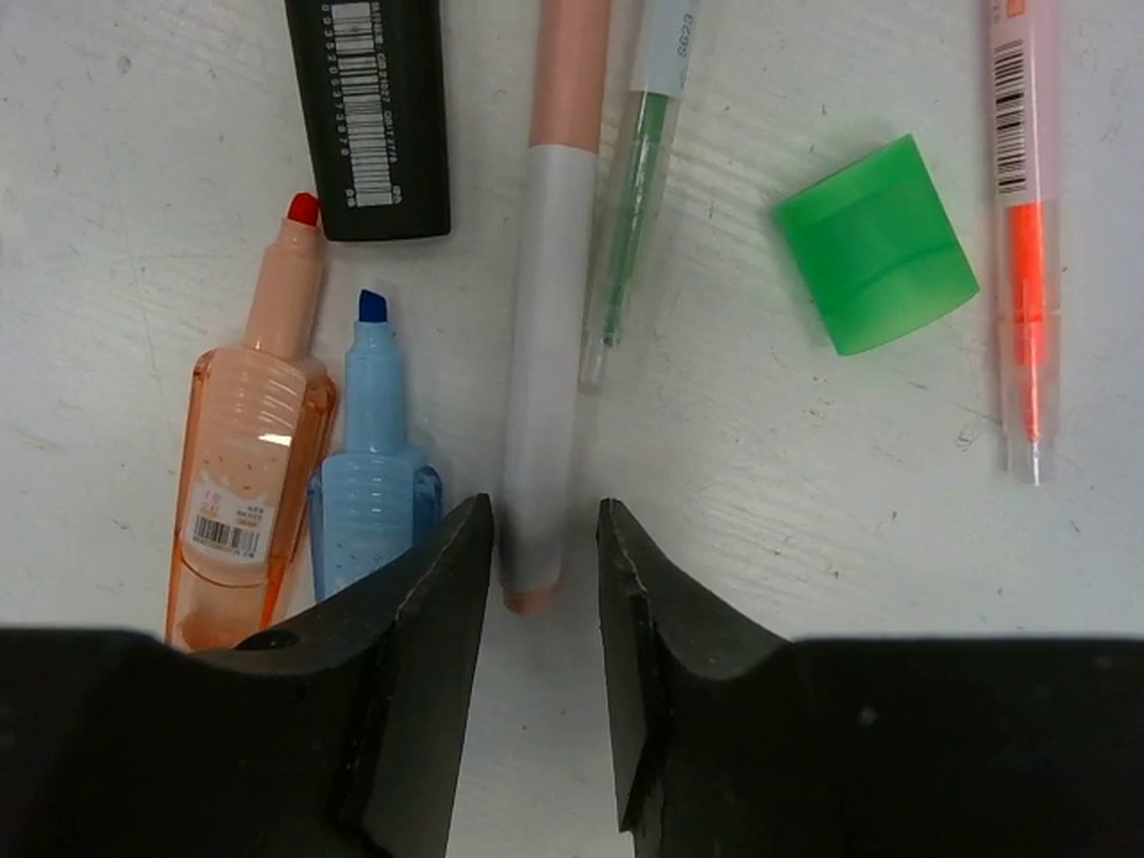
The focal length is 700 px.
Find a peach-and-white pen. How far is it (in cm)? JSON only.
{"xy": [562, 152], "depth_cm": 12.4}
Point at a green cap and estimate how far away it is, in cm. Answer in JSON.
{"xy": [880, 258], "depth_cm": 12.2}
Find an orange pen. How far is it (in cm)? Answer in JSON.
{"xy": [1019, 304], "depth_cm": 12.9}
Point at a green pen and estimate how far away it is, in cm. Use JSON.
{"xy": [637, 183], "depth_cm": 13.1}
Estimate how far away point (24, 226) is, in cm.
14.0
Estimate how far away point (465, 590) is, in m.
0.12
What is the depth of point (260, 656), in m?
0.07
